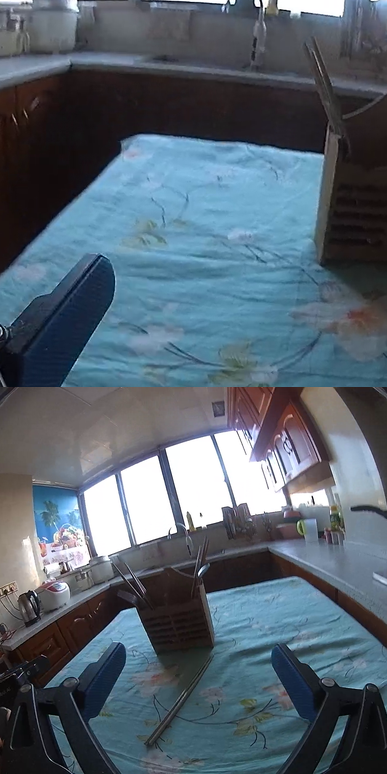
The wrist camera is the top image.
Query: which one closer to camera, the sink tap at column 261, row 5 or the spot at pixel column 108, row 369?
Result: the spot at pixel column 108, row 369
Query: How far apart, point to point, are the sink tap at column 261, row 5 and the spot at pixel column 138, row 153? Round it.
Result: 130 cm
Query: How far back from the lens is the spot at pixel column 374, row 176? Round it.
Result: 33 cm
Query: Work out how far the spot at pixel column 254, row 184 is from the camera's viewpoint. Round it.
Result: 56 cm
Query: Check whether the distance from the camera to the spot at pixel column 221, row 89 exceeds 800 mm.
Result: yes
